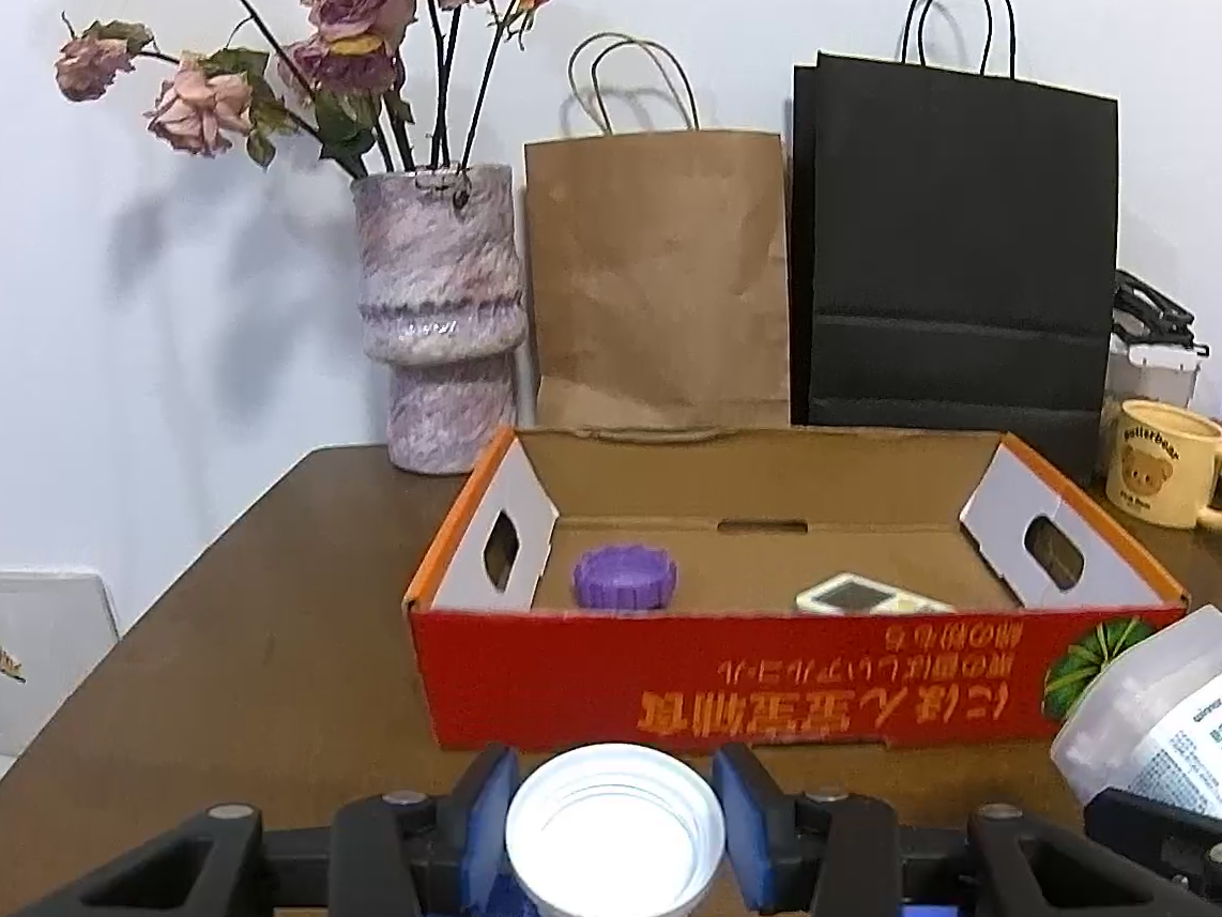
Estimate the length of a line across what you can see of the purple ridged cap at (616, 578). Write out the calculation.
True size ~ 5.7 cm
Endpoints: (571, 578), (678, 578)
Apparent size = 678 - 571 = 107 px
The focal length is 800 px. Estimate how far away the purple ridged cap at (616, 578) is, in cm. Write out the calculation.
Distance = focal length * true size / apparent size = 800 * 5.7 / 107 = 42.6 cm
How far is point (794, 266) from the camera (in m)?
0.596
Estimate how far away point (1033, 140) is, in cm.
48.5
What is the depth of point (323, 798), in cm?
30.5
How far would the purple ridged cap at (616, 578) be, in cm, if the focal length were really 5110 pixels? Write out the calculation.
Distance = focal length * true size / apparent size = 5110 * 5.7 / 107 = 272.2 cm
